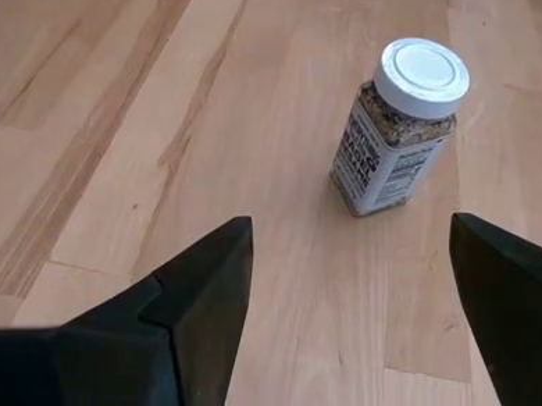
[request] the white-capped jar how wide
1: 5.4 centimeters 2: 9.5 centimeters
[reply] 1
